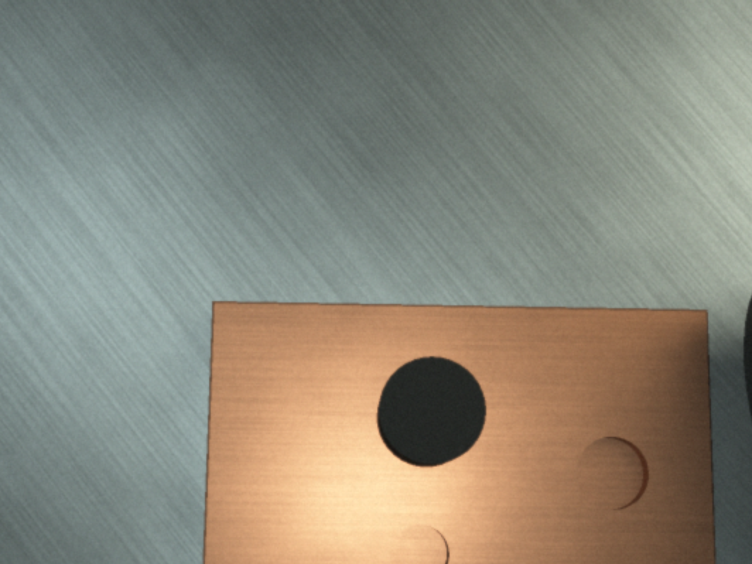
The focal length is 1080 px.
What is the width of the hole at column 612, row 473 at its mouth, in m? 0.014 m
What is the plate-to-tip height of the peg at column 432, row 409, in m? 0.018 m
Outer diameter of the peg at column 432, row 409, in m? 0.019 m
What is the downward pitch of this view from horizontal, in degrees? 78°
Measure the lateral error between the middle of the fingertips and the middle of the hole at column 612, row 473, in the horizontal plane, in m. 0.039 m
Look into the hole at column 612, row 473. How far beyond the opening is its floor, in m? 0.004 m
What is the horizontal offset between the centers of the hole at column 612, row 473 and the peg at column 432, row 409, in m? 0.037 m
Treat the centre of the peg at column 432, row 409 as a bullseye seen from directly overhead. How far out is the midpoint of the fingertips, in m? 0.034 m
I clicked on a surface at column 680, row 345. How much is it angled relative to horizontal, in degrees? 0°
